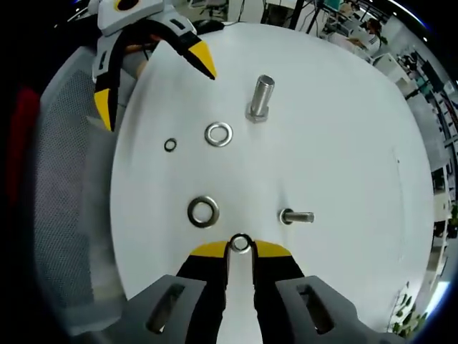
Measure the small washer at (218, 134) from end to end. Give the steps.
Actual size ≈ 3.4 cm
Opposite edges: (205, 134), (232, 134)
Apparent size = 232 - 205 = 27 px
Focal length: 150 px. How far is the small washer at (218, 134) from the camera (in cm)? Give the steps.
Distance from the camera = focal length · actual size / apparent size = 150 · 3.4 / 27 = 18.9 cm
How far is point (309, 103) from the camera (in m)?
0.21
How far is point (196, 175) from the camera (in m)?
0.17
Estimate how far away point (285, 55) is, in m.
0.24
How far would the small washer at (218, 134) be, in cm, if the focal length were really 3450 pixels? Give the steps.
Distance from the camera = focal length · actual size / apparent size = 3450 · 3.4 / 27 = 434.4 cm
